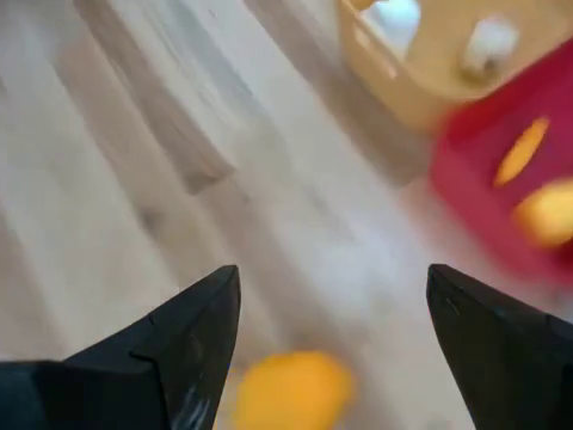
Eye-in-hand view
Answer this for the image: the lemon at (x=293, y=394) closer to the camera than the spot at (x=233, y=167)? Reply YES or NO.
YES

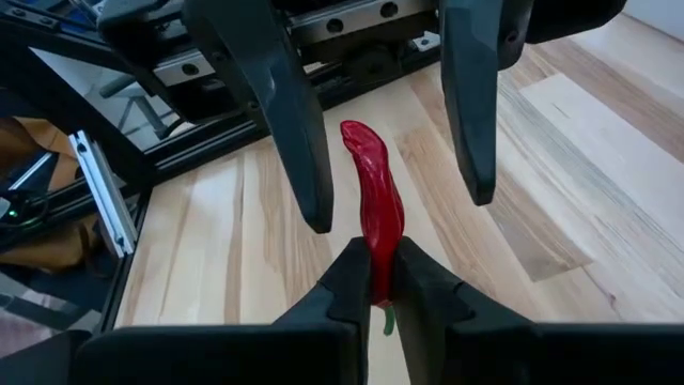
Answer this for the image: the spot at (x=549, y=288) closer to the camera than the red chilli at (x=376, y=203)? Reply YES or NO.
NO

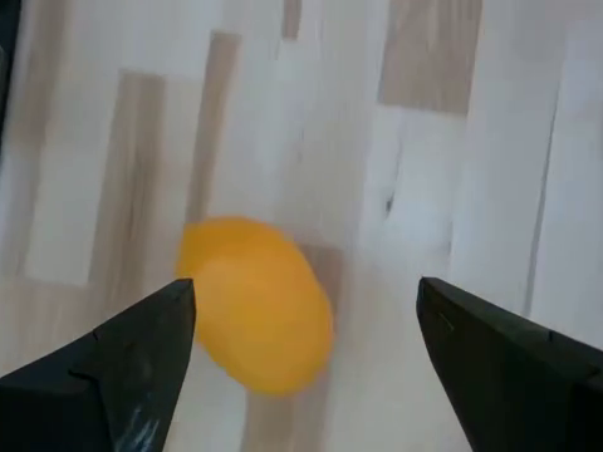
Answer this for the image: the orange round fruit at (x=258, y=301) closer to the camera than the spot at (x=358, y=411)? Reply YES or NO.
YES

